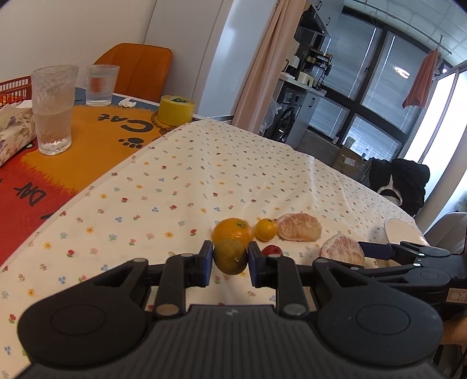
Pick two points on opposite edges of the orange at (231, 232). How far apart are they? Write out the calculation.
Real size ≈ 3.9 cm
Endpoints: (212, 231), (253, 234)
Size in pixels = √((253 − 212)² + (234 − 231)²) = 41 px
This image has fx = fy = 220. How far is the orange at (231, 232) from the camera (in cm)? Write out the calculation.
Distance from the camera = focal length × real size / size in pixels = 220 × 3.9 / 41 = 20.9 cm
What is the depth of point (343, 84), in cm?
226.0
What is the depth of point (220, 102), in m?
1.019
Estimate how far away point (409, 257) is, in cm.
17.0
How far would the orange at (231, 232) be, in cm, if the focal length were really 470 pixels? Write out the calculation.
Distance from the camera = focal length × real size / size in pixels = 470 × 3.9 / 41 = 44.7 cm
